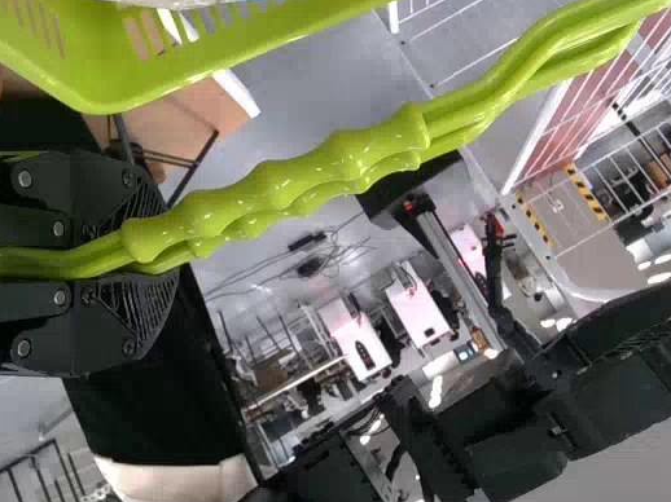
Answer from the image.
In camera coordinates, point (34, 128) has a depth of 1.19 m.
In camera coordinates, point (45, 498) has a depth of 5.73 m.
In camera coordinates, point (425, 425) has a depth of 0.28 m.
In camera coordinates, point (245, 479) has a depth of 1.25 m.
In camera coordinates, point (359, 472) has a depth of 0.30 m.
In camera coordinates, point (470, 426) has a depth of 0.25 m.
